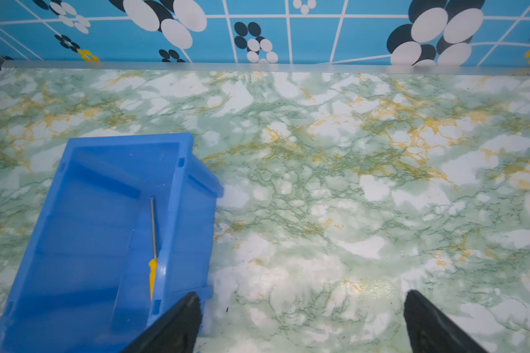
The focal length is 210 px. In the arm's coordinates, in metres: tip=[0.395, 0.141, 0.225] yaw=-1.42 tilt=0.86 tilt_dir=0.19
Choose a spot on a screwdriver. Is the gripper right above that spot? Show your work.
Screwdriver: at (154, 230)
Spot straight below the gripper: (300, 284)
Error right in the image ≈ -0.217 m
Error up in the image ≈ 0.068 m
Image right, in the arm's axes = (cos(yaw), sin(yaw)) = (cos(-1.42), sin(-1.42)) = (0.150, -0.989)
Image up, in the arm's axes = (-sin(yaw), cos(yaw)) = (0.989, 0.150)
Move = error right · image right + error up · image up = -0.217 · (0.150, -0.989) + 0.068 · (0.989, 0.150) = (0.035, 0.225) m
Target = tip + move = (0.395, 0.141) + (0.035, 0.225) = (0.430, 0.366) m
Length of the move = √(0.035² + 0.225²) = 0.228 m
Lined up (within 0.02 m)? 0.228 ≥ 0.02, so no
